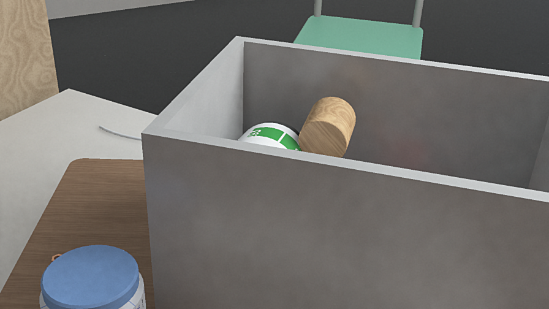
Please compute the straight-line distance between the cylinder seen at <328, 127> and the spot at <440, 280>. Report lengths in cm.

roughly 20.6 cm

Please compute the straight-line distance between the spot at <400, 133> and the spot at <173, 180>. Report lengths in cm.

roughly 31.0 cm

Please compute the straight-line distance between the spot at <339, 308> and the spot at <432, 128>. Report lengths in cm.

roughly 26.4 cm

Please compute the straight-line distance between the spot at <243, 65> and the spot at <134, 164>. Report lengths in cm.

roughly 25.8 cm

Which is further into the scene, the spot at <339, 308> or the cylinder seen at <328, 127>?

The cylinder seen at <328, 127>.

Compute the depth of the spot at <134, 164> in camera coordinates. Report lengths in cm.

90.7 cm, roughly.

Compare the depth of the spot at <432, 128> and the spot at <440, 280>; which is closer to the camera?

Closer: the spot at <440, 280>

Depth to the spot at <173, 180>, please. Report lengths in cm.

The depth is 54.9 cm.

